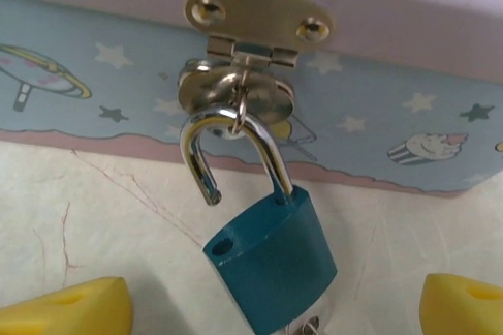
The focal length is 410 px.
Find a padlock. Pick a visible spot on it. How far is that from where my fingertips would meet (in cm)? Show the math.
Where the fingertips would meet: pixel (275, 297), depth ≈ 9.3 cm
Padlock: pixel (272, 259), depth ≈ 8.1 cm
Forward = object depth - fingertip depth = 8.1 - 9.3 = -1.2 cm
Right of the fingertips ≈ -0.1 cm
Down from the fingertips ≈ -1.2 cm
Straight-line distance = √(forward² + right² + down²) = √((-1.2)² + (-0.1)² + (-1.2)²) = 1.7 cm
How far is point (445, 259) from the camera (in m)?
0.121
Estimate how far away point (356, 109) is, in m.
0.086
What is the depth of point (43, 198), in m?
0.105
